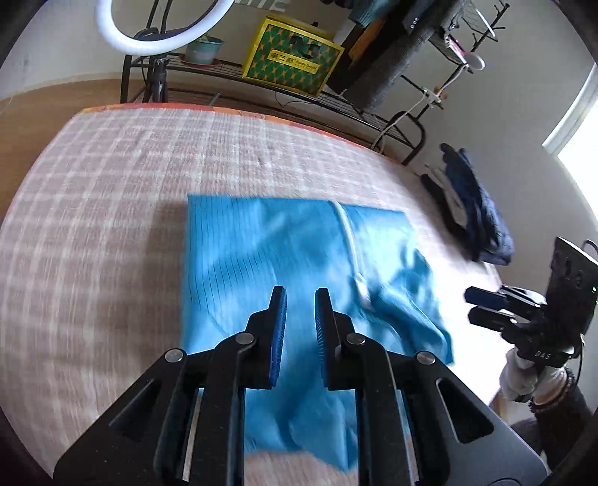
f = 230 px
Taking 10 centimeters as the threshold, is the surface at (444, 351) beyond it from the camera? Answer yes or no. Yes
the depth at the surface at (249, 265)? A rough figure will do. 18 centimeters
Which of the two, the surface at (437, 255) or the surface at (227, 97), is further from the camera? The surface at (227, 97)
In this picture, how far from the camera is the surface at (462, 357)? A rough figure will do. 27 centimeters
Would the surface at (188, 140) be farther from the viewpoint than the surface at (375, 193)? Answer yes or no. No
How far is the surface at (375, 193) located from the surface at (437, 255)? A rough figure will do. 18 centimeters
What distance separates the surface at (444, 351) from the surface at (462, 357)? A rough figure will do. 16 centimeters
